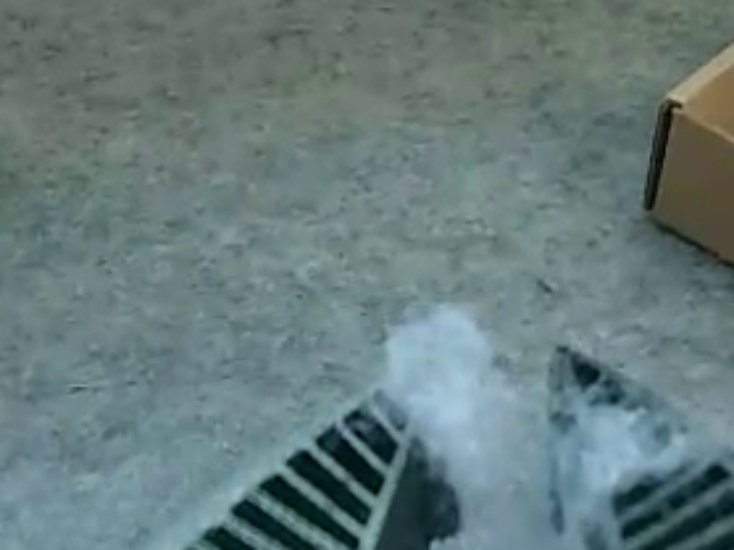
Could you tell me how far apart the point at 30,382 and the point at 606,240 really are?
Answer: 16 cm.
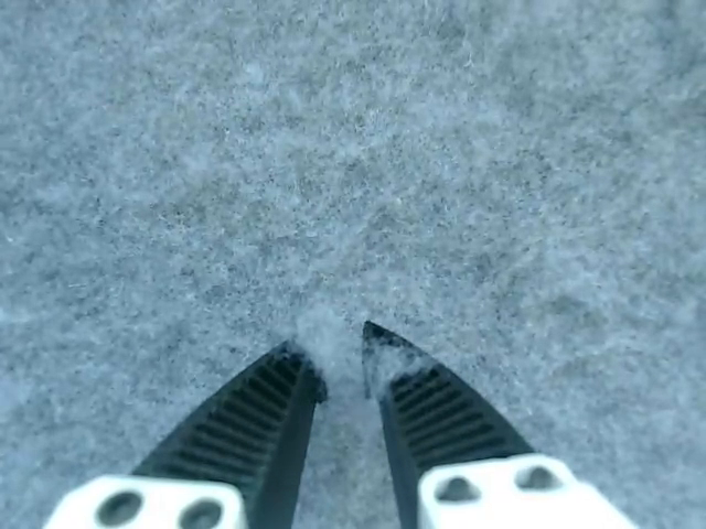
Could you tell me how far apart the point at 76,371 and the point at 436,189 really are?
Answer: 11 cm.
